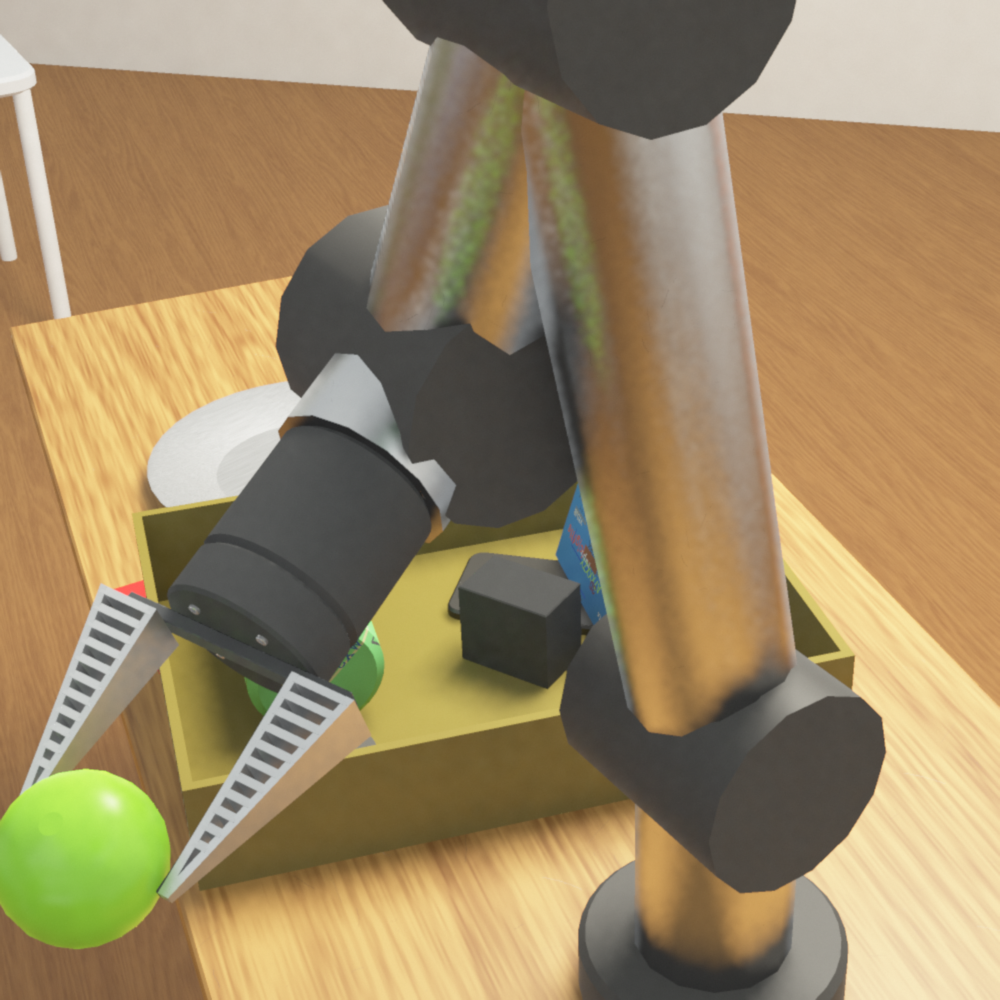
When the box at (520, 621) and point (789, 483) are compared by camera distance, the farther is point (789, 483).
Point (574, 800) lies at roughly 106.6 cm from the camera.
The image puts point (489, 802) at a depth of 104.9 cm.
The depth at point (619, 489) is 73.0 cm.
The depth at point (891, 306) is 301.5 cm.
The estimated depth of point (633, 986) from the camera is 90.6 cm.
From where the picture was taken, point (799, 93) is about 376.2 cm away.
